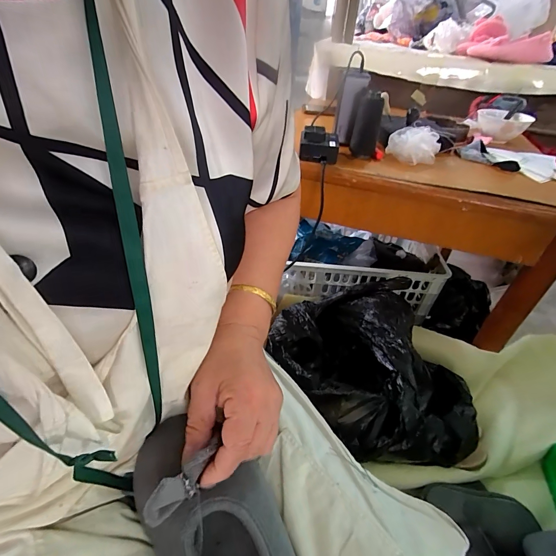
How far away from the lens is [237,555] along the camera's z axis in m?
0.26

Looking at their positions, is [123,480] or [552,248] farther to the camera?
[552,248]

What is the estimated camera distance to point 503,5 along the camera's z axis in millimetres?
1524

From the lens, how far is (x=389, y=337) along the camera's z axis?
621 millimetres

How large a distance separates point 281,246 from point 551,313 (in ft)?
3.63

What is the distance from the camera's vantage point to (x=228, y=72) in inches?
7.54

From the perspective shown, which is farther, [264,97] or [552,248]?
[552,248]

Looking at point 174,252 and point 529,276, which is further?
point 529,276

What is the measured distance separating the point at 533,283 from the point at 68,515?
77.2cm

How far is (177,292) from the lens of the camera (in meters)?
0.21

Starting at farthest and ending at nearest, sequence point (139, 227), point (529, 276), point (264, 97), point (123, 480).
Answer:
point (529, 276) → point (123, 480) → point (264, 97) → point (139, 227)

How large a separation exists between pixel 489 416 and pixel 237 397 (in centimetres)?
74.7

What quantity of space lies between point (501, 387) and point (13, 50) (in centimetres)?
103.1

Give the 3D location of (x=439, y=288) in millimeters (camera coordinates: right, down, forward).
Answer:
(452, 29, 893)

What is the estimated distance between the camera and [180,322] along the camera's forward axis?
22.7 centimetres

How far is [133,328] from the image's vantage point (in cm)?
20.4

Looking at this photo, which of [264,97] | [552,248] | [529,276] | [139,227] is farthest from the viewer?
[529,276]

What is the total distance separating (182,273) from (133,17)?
5.05 inches

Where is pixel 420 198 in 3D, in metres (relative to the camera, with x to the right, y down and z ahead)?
(0.254, -0.142, 0.568)

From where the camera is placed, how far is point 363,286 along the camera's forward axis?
827 mm

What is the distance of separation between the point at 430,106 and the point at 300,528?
3.799ft

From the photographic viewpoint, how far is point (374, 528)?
27.1cm

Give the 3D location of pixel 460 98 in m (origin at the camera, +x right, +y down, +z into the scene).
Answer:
(0.557, -0.547, 0.972)
